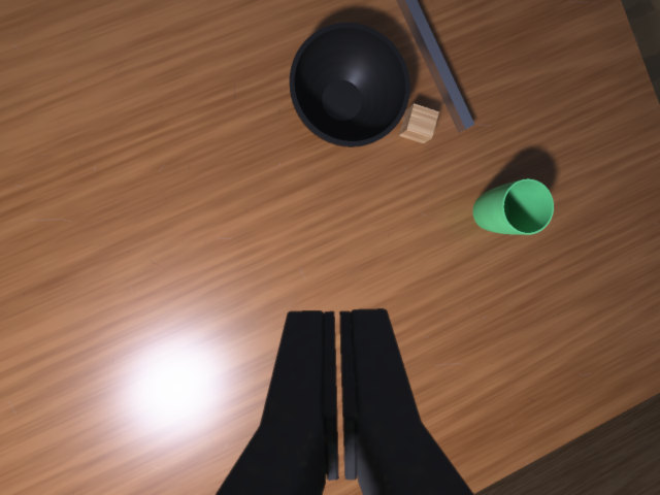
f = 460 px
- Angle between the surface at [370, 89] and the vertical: 49°
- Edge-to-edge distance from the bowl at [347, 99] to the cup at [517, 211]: 102 mm
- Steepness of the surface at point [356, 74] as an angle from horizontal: 40°
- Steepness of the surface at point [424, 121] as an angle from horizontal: 0°
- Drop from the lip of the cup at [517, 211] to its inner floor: 61 mm
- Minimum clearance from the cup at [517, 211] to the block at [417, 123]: 70 mm
